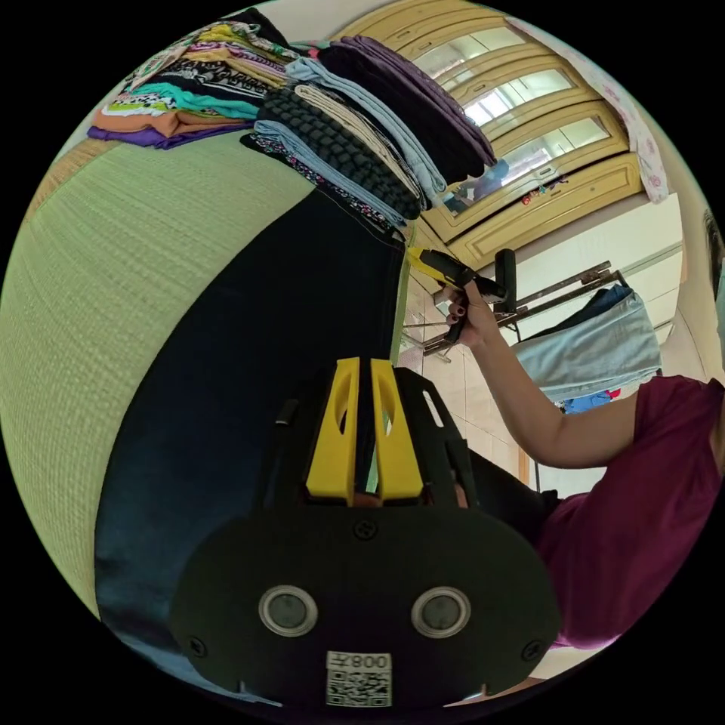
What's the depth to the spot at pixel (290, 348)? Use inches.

It's about 11.4 inches away.

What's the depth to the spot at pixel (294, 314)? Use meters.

The spot at pixel (294, 314) sits about 0.308 meters away.

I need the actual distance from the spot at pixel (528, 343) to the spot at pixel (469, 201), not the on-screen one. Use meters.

Best guess: 1.244 meters.

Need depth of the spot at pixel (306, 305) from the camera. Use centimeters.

It's roughly 32.5 centimeters from the lens.

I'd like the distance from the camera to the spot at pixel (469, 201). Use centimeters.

Maybe 128.3 centimeters.

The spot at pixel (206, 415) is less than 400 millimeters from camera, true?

yes

